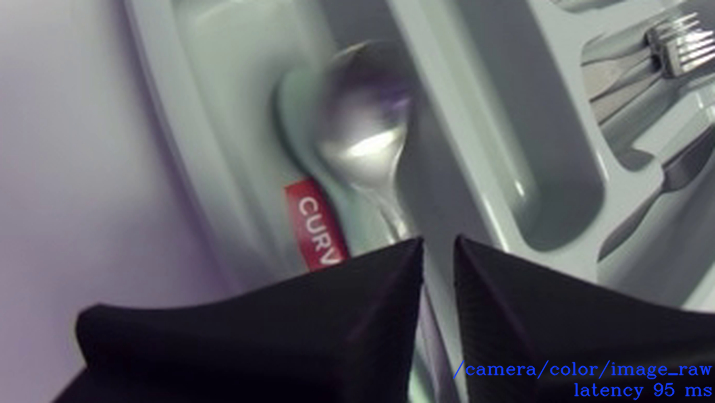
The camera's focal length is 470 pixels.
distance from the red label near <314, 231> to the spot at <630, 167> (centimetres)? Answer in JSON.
{"estimate_cm": 11.7}
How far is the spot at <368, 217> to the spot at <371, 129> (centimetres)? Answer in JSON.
{"estimate_cm": 3.1}
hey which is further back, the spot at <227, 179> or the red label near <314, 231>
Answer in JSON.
{"estimate": "red label near <314, 231>"}
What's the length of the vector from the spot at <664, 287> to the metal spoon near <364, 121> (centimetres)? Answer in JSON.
{"estimate_cm": 15.6}
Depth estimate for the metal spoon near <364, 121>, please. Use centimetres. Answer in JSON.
{"estimate_cm": 12.5}
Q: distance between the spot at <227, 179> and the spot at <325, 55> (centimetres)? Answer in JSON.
{"estimate_cm": 6.3}
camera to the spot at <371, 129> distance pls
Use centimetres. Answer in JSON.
{"estimate_cm": 12.6}
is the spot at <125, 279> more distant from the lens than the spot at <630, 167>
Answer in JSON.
{"estimate": false}
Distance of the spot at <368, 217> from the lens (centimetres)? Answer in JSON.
{"estimate_cm": 14.5}
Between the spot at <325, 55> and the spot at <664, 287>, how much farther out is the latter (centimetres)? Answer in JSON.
{"estimate_cm": 2.6}
